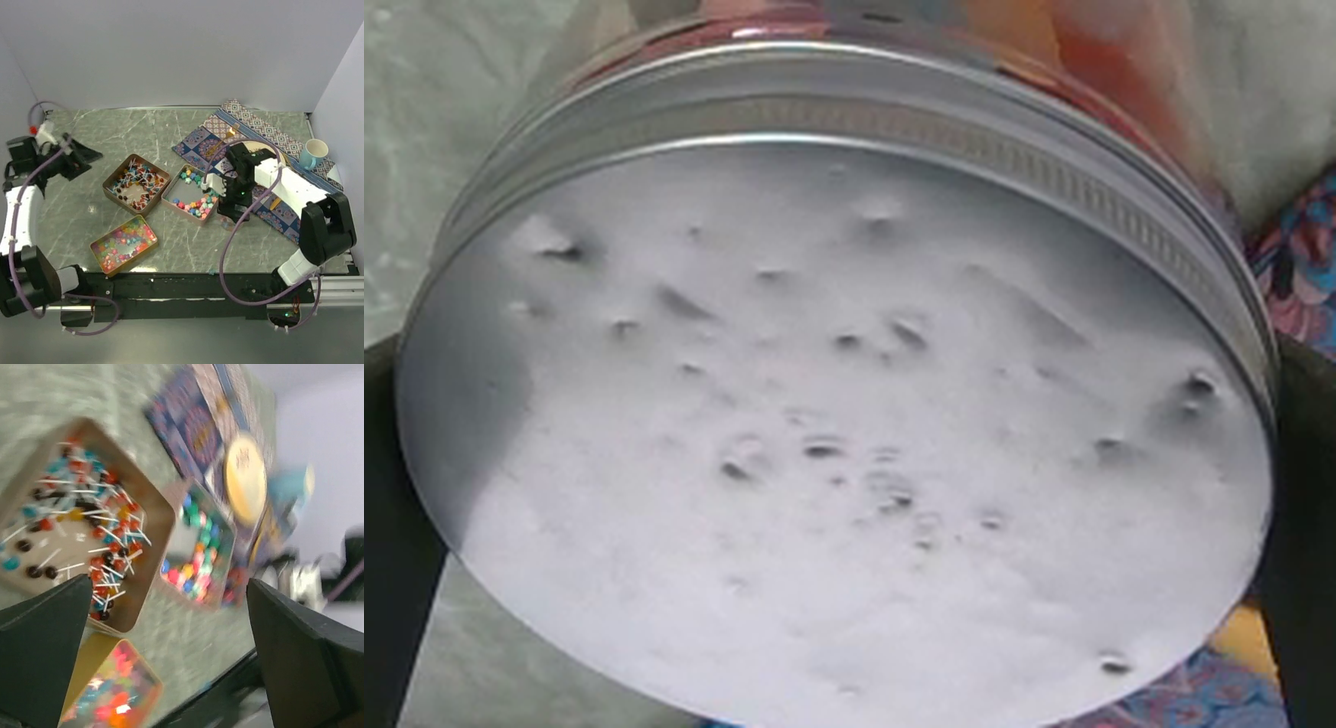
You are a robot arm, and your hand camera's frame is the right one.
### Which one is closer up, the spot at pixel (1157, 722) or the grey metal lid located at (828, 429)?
the grey metal lid located at (828, 429)

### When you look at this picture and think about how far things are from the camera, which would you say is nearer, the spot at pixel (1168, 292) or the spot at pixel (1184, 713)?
the spot at pixel (1168, 292)

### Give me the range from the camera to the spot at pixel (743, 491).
12.3 centimetres

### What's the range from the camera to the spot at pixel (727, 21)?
11.4 centimetres

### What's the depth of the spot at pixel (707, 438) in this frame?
11.9 centimetres

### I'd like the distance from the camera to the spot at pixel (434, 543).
14.1 centimetres

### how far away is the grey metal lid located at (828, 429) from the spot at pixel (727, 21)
3.8 centimetres

